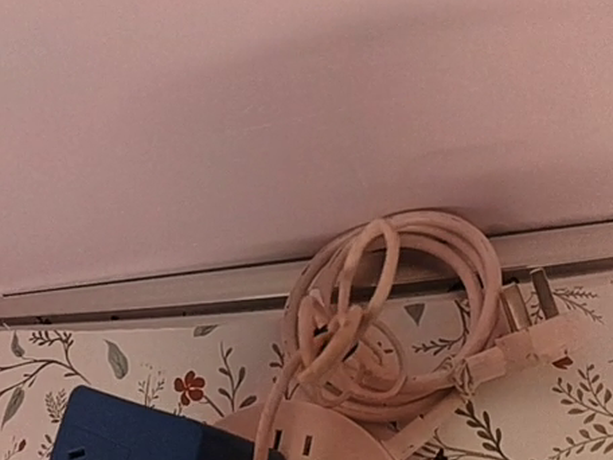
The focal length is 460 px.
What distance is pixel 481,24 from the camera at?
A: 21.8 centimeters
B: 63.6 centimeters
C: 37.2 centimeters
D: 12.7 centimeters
D

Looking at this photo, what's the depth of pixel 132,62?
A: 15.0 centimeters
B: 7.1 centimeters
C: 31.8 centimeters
A

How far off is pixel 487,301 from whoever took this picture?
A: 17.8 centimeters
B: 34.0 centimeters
A

